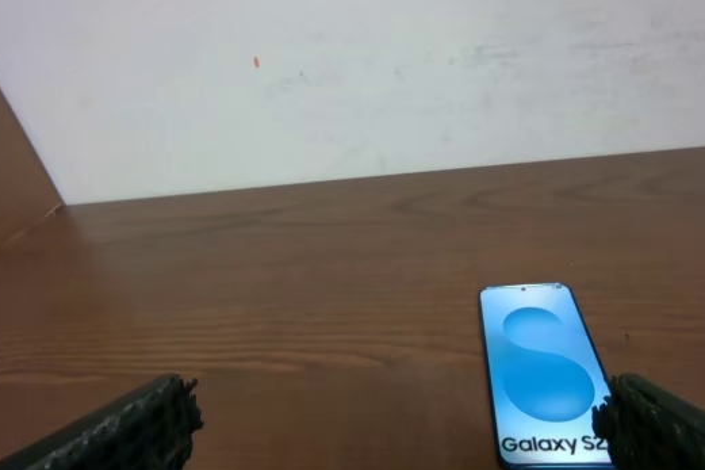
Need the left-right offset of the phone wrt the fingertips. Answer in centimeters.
Right 10.0 cm.
